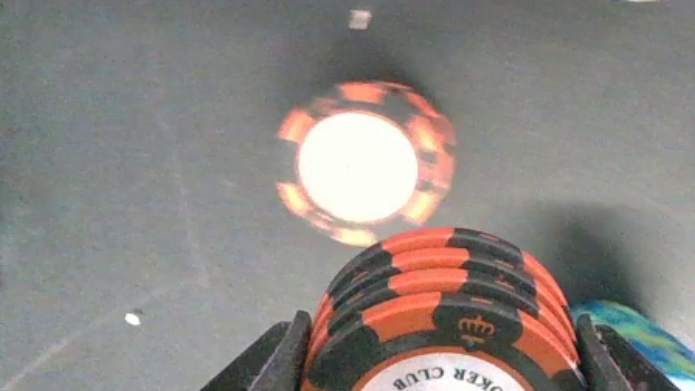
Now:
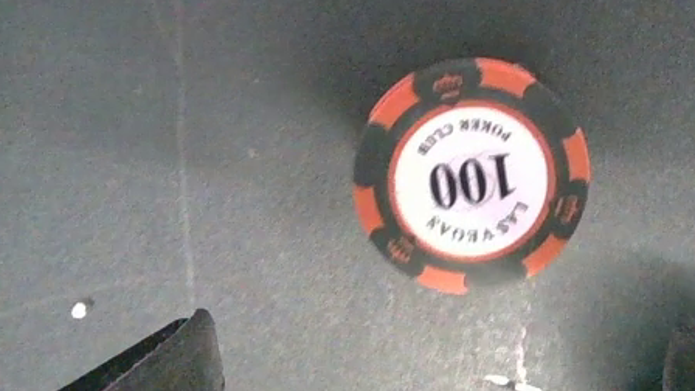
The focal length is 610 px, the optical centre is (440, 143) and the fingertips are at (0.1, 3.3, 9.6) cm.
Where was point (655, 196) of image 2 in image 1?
[530, 154]
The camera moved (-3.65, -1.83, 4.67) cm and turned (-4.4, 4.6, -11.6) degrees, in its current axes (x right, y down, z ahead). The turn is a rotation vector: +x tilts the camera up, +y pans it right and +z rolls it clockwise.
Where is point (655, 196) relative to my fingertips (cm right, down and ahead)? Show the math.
In image 1: (530, 154)
Lens distortion: small
Corrected for the turn = (530, 154) rotated by (4.4, -4.6, 11.6) degrees = (481, 120)
Disparity in x = 481 - 655 = -174 px
Pixels from centre = 481 - 440 = 41 px
Depth = (focal length * move right - pixels from centre * move ahead) / disparity = (610 * (-3.65) - 41 * 4.67) / (-174) = (-2226.5 - 191.47) / (-174) = -2417.97 / (-174) = 13.9 cm
Right of the camera = (x - centre x) * depth / focal length = (655 - 440) * 13.9 / 610 = 4.9 cm
Down from the camera = (y - centre y) * depth / focal length = (196 - 143) * 13.9 / 610 = 1.2 cm
Offset = (right, down, depth) - fingertips = (4.9, 1.2, 13.9) - (0.1, 3.3, 9.6) = (4.8, -2.1, 4.3) cm
Between the fingers? no
